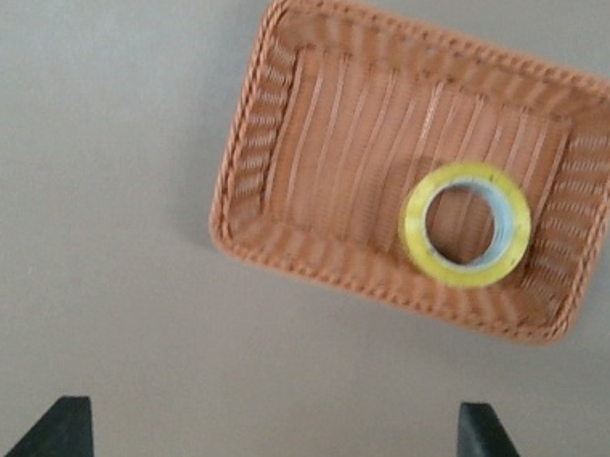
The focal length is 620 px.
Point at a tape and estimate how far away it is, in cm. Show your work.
Position in the image: (488, 181)
Endpoints: (400, 224), (530, 224)
Size in pixels = 530 - 400 = 130 px
True size ≈ 11.7 cm
Distance from the camera = focal length · true size / size in pixels = 620 · 11.7 / 130 = 55.8 cm
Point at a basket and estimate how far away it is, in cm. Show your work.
Position in the image: (363, 98)
Endpoints: (237, 112), (608, 224)
Size in pixels = √((608 - 237)² + (224 - 112)²) = 388 px
True size ≈ 34.3 cm
Distance from the camera = focal length · true size / size in pixels = 620 · 34.3 / 388 = 54.8 cm
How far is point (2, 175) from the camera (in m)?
0.617
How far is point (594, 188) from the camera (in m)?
0.561
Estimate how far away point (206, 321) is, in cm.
63.1
